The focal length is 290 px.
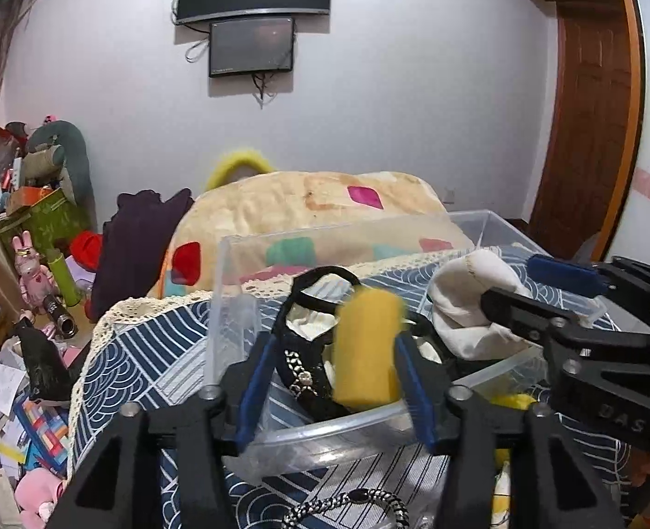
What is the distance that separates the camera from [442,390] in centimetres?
7.7

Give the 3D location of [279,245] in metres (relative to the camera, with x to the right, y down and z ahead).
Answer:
(-0.036, -0.015, 0.224)

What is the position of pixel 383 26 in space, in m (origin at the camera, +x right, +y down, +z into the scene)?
(0.281, -1.222, 1.058)

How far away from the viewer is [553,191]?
159.1cm

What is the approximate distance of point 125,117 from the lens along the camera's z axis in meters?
1.03

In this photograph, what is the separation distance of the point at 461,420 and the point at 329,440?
2.33 inches

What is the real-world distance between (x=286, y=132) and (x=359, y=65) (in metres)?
0.51

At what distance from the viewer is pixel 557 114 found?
4.429 ft

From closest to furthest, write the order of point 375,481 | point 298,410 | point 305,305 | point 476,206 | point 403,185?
point 375,481 < point 298,410 < point 305,305 < point 403,185 < point 476,206

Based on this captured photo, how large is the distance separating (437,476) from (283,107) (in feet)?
4.75

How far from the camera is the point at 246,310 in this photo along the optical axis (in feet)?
0.73

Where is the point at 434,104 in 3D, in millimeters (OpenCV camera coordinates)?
(614, -917, 1353)

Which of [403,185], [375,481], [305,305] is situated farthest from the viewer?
[403,185]

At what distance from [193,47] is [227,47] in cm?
19.3

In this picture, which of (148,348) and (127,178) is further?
(127,178)

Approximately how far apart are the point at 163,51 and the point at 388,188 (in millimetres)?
1262

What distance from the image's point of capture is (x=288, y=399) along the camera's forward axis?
0.17 m

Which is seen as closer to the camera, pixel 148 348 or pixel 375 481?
pixel 375 481

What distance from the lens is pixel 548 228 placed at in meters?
1.69

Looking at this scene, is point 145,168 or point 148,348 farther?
point 145,168

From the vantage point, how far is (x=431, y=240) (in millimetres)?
263

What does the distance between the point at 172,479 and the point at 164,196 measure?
1509mm

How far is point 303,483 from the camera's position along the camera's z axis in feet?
0.42
